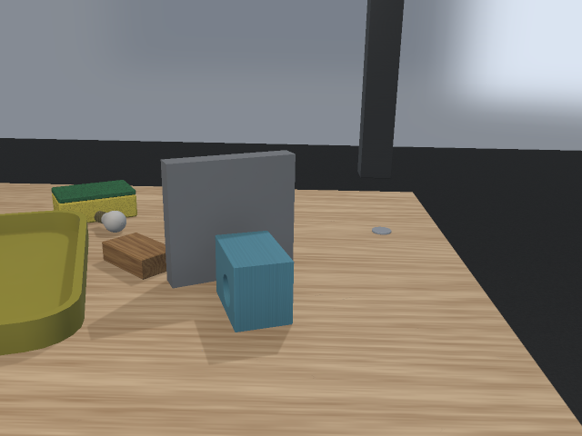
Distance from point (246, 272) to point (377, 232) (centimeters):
27.2 centimeters
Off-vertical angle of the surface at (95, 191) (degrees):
88 deg
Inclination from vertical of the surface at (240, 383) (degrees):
90 deg
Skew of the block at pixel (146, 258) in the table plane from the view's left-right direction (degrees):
42 deg
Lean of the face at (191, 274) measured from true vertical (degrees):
0 deg
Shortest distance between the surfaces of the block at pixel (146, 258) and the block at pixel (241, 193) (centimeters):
1.5 centimeters
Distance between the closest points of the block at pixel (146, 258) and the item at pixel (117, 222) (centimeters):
5.5 centimeters
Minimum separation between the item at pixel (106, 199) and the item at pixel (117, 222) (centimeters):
1.4 centimeters
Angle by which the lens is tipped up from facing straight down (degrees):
72 deg
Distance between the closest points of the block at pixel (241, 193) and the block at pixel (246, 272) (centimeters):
2.3 centimeters
